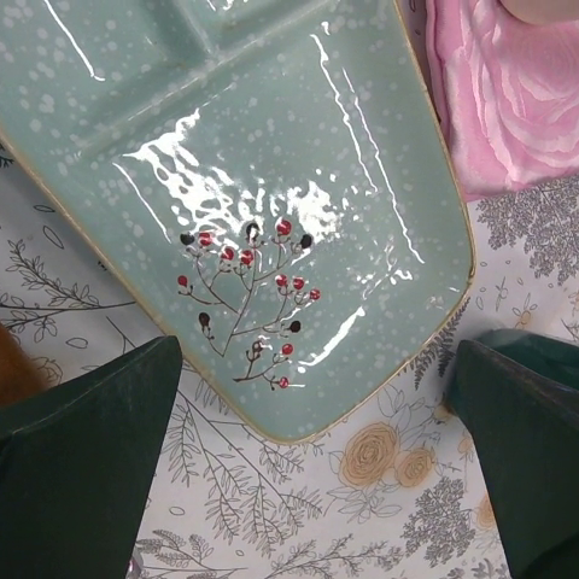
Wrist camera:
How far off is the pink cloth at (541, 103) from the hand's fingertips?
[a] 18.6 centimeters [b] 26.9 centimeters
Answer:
a
